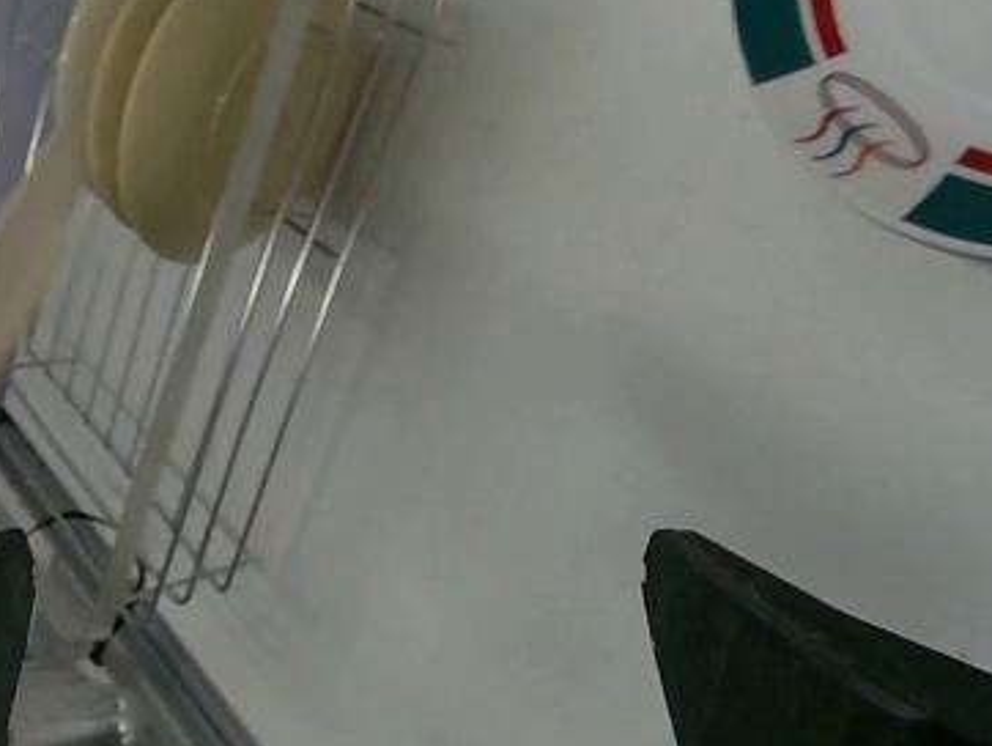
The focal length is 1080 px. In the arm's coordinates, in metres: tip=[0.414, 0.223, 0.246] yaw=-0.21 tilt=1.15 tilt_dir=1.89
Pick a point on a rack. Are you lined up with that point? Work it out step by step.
Rack: at (198, 338)
Where the gripper would land if lowered vertically: (976, 497)
Gap right in the image ≈ -0.263 m
Gap up in the image ≈ 0.065 m
Image right, in the arm's axes = (cos(yaw), sin(yaw)) = (cos(-0.21), sin(-0.21)) = (0.978, -0.208)
Image up, in the arm's axes = (-sin(yaw), cos(yaw)) = (0.208, 0.978)
Move = gap right × image right + gap up × image up = -0.263 × (0.978, -0.208) + 0.065 × (0.208, 0.978) = (-0.244, 0.118) m
Goal = tip + move = (0.414, 0.223) + (-0.244, 0.118) = (0.170, 0.341) m
Distance to move = √((-0.244)² + 0.118²) = 0.271 m
Lined up (within 0.02 m)? 0.271 ≥ 0.02, so no
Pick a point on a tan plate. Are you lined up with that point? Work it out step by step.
Tan plate: at (179, 152)
Where the gripper would land if lowered vertically: (976, 497)
Gap right in the image ≈ -0.242 m
Gap up in the image ≈ 0.136 m
Image right, in the arm's axes = (cos(yaw), sin(yaw)) = (cos(-0.21), sin(-0.21)) = (0.978, -0.208)
Image up, in the arm's axes = (-sin(yaw), cos(yaw)) = (0.208, 0.978)
Move = gap right × image right + gap up × image up = -0.242 × (0.978, -0.208) + 0.136 × (0.208, 0.978) = (-0.208, 0.183) m
Goal = tip + move = (0.414, 0.223) + (-0.208, 0.183) = (0.206, 0.406) m
Distance to move = √((-0.208)² + 0.183²) = 0.277 m
Lined up (within 0.02 m)? 0.277 ≥ 0.02, so no
